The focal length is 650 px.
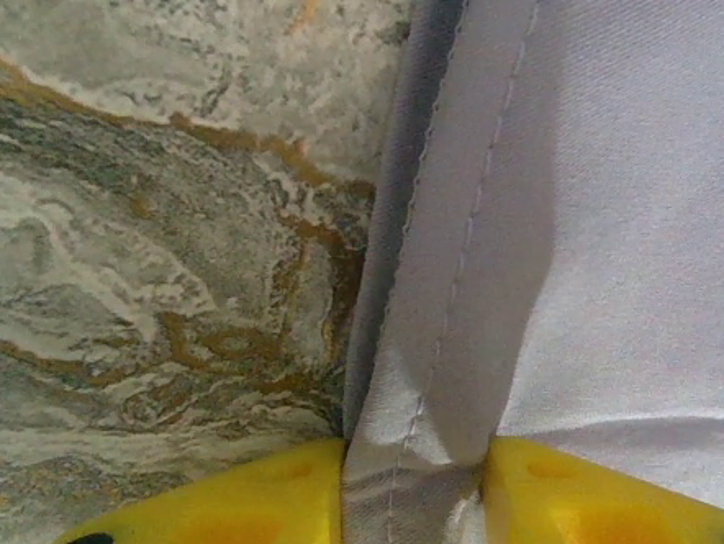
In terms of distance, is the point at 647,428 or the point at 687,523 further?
the point at 647,428

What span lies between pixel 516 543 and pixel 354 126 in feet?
0.15

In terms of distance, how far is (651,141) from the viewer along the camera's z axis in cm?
7.9

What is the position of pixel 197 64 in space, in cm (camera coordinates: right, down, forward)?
(-1.6, -2.0, 6.2)

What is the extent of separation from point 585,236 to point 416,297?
2.4 cm

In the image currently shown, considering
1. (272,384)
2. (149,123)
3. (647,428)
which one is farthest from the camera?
(647,428)

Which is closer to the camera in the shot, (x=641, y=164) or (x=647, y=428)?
(x=641, y=164)

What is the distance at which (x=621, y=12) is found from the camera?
0.229ft

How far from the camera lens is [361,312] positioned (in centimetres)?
8.1

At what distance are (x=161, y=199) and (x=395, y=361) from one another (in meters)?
0.04

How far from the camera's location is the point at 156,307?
74 millimetres

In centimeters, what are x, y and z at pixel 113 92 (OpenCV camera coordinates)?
(-2.3, -1.7, 6.1)

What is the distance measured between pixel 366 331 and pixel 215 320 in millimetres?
19

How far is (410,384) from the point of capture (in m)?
0.09

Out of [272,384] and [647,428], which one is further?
[647,428]

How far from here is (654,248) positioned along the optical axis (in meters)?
0.09

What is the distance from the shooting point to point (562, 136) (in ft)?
0.25

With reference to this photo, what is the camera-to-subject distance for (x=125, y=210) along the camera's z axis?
2.66 inches

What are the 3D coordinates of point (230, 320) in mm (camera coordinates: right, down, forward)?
(-15, 6, 78)

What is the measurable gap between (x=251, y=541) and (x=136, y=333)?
0.087 ft

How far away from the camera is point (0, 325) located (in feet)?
0.23

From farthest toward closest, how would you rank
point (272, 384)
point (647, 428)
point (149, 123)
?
point (647, 428) → point (272, 384) → point (149, 123)
